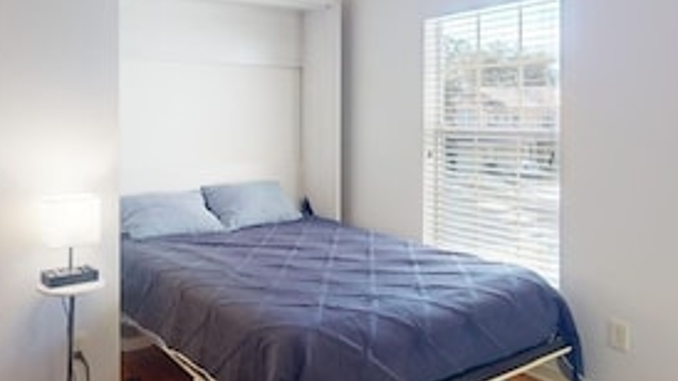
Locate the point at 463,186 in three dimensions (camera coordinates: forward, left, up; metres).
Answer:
(3.67, -0.70, 0.04)

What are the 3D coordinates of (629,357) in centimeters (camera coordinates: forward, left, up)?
(296, -126, -71)

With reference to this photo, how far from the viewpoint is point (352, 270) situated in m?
2.91

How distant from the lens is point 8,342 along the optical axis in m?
2.41

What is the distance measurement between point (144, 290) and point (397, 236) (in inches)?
67.2

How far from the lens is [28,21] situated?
230 centimetres

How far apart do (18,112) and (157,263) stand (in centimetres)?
97

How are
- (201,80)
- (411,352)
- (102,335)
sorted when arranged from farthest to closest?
1. (201,80)
2. (102,335)
3. (411,352)

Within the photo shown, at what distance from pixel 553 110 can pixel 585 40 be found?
0.38 m

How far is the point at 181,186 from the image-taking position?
3993 millimetres

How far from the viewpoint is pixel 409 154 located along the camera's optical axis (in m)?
3.92

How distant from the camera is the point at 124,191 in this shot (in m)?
3.77

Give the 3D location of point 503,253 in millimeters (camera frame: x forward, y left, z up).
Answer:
(3490, -867, -319)

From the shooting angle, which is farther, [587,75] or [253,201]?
[253,201]

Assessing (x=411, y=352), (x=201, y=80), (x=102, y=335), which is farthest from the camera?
(x=201, y=80)

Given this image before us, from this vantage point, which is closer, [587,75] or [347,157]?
[587,75]

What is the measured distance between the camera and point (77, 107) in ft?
8.14

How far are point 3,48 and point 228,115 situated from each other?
1984 mm

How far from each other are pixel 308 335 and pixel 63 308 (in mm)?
1151

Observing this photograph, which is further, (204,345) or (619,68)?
(619,68)

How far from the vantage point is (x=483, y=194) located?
3568 mm

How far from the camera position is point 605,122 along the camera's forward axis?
2.94 metres

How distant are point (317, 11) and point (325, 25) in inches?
5.7
